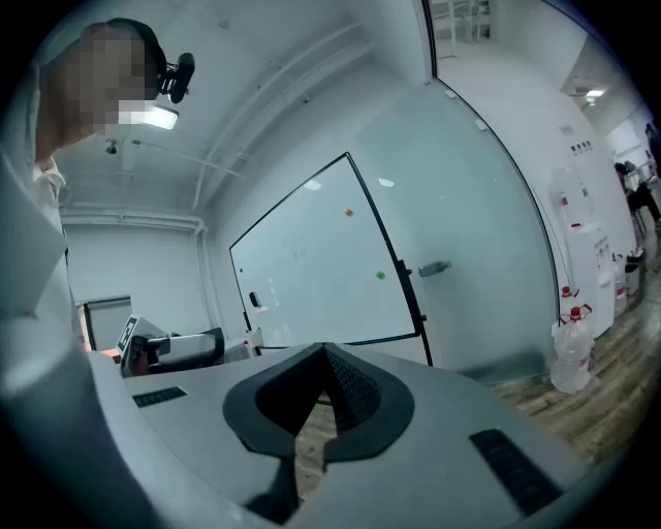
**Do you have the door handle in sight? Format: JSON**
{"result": true}

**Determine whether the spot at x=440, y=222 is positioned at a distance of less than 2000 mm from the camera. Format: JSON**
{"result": true}

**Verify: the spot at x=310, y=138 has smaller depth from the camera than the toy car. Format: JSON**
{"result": null}

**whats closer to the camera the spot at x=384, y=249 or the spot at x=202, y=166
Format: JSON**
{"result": "spot at x=384, y=249"}

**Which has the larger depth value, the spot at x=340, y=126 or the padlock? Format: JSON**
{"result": null}

